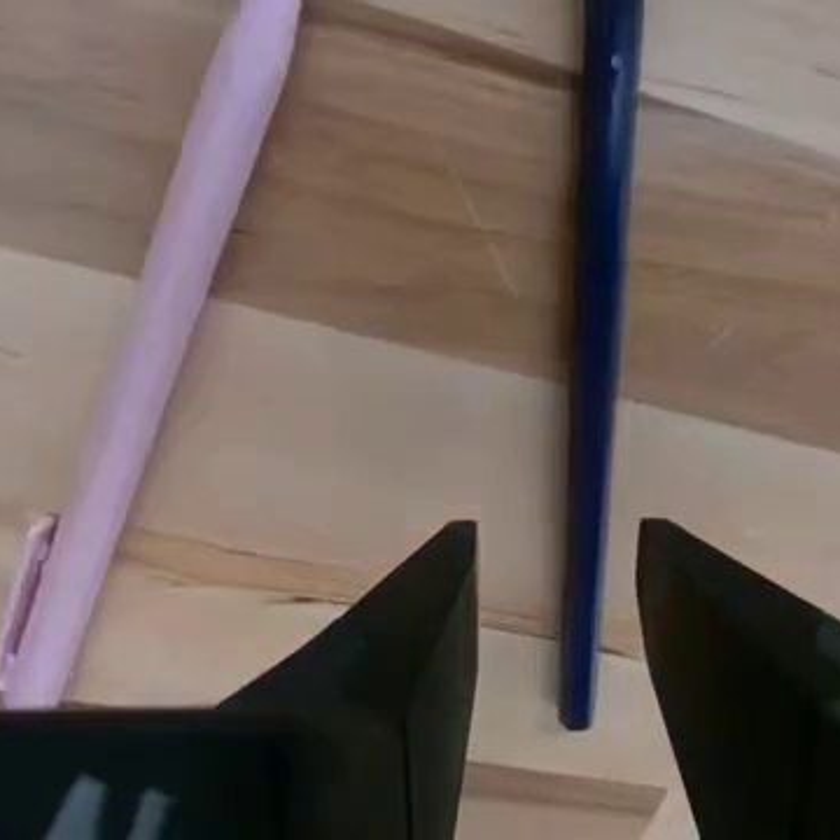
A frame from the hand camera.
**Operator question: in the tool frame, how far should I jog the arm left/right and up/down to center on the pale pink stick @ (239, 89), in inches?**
Left: 1.7 inches, up: 2.4 inches.

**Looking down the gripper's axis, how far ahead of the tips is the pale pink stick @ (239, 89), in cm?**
~1.2 centimeters.

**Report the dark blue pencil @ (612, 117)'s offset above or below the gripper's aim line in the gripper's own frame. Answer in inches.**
Up: 2.3 inches.

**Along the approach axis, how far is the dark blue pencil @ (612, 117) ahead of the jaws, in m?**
~0.015 meters.

